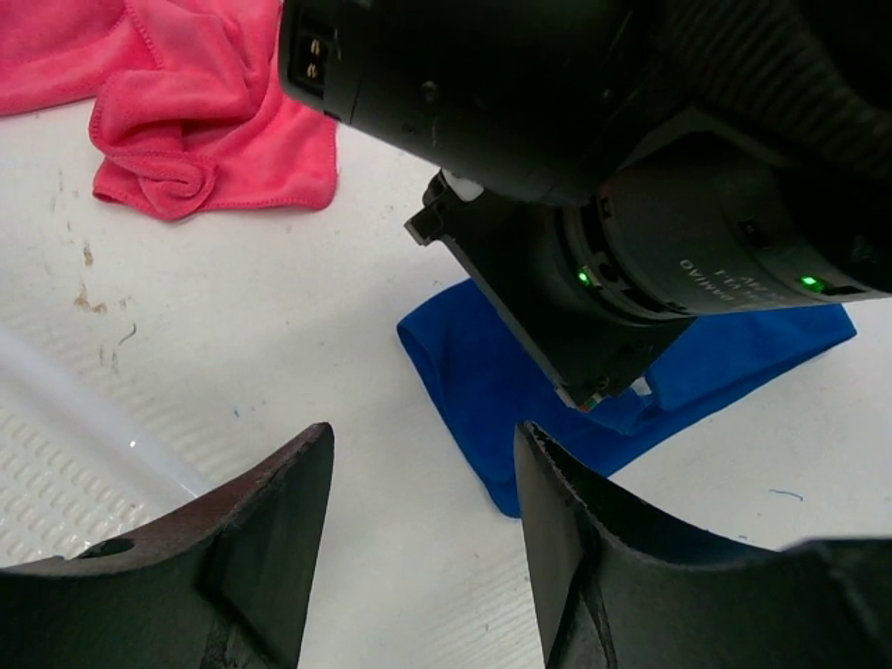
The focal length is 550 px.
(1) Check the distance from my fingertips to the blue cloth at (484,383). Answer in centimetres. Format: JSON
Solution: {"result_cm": 21.4}
